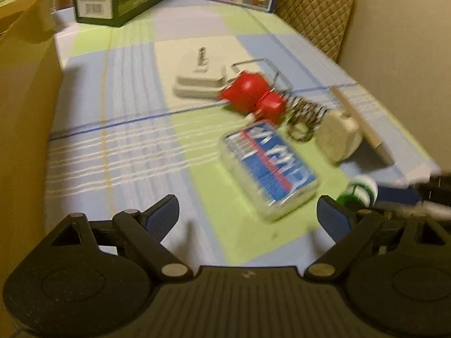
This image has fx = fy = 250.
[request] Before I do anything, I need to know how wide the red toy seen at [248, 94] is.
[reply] 4cm.
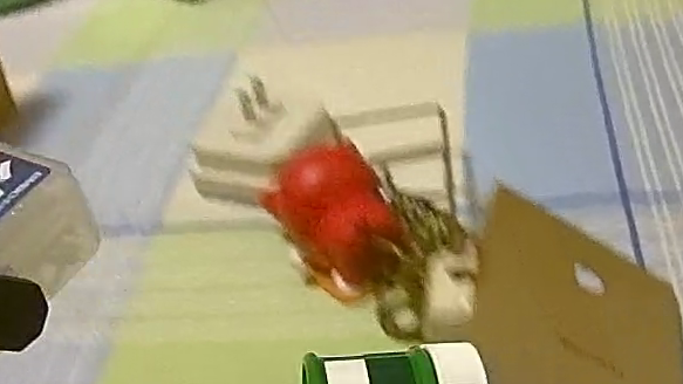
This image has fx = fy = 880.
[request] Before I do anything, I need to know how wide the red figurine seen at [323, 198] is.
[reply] 4cm.
